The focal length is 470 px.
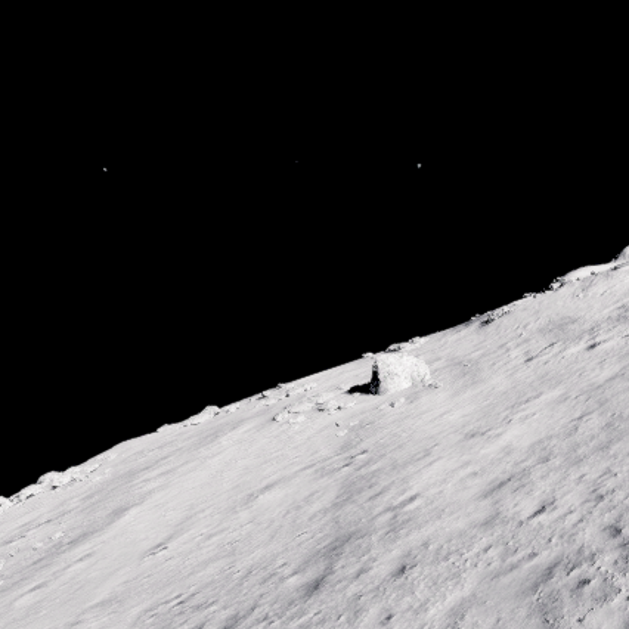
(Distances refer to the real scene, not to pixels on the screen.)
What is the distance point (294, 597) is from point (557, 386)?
11.9 meters

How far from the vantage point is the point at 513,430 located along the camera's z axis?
1481 centimetres

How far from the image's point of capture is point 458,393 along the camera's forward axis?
21987mm

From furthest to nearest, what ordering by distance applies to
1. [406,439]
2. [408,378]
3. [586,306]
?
[586,306] > [408,378] > [406,439]

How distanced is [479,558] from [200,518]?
12514 millimetres

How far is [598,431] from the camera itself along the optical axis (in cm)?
1191

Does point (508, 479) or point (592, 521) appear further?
point (508, 479)

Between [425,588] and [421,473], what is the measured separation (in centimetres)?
601

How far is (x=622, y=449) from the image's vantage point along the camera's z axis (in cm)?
1035

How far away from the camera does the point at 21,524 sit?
2705 centimetres

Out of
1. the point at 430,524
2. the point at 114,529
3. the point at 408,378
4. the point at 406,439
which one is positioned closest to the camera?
the point at 430,524

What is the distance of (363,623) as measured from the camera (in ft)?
28.3

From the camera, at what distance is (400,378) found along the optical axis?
26.8 m

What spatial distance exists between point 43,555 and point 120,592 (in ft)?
27.4

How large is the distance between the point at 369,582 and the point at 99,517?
17878mm

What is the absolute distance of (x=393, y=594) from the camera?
357 inches

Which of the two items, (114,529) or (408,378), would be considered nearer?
(114,529)

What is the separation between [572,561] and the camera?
7.48 metres

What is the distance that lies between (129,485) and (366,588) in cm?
2057

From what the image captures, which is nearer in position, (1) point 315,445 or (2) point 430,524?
(2) point 430,524

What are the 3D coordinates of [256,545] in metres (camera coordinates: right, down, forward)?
(-1.64, 6.81, 14.56)

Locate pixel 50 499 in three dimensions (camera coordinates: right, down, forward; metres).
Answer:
(-15.30, 10.85, 29.73)

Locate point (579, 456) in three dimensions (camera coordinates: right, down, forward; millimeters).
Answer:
(6362, 3407, 11033)
